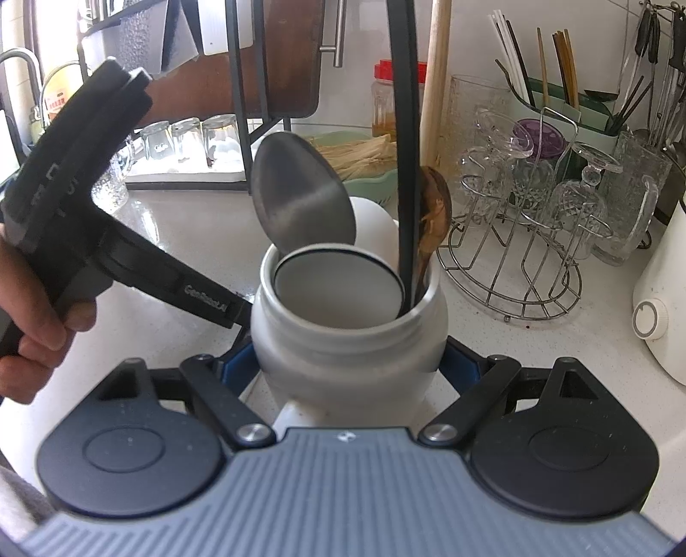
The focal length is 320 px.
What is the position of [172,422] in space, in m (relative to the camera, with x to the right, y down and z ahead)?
(-0.036, 0.033, 0.052)

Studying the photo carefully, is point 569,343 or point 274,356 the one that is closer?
point 274,356

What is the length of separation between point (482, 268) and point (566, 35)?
0.305 m

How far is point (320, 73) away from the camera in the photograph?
37.4 centimetres

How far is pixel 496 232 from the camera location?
32.5 centimetres

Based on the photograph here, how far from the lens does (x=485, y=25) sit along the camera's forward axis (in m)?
0.315

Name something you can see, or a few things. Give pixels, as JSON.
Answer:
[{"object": "bottle", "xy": [58, 101]}]

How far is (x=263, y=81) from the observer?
0.360m

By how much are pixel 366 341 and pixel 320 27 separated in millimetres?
425

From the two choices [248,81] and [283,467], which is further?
[248,81]

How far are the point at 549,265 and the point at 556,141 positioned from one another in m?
0.132

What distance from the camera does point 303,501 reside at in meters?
0.039

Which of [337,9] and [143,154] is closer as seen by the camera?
[337,9]

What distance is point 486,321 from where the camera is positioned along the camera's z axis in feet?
0.809

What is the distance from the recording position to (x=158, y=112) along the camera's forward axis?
418 millimetres

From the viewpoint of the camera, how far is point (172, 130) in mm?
399

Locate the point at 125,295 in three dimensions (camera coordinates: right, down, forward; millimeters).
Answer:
(-226, 32, 263)

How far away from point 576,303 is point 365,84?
15.93 inches
